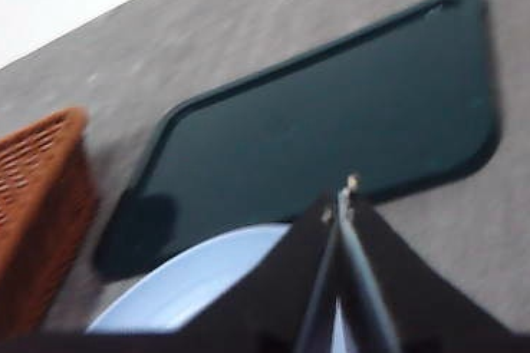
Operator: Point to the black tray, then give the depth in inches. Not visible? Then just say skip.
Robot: (328, 119), 15.2 inches
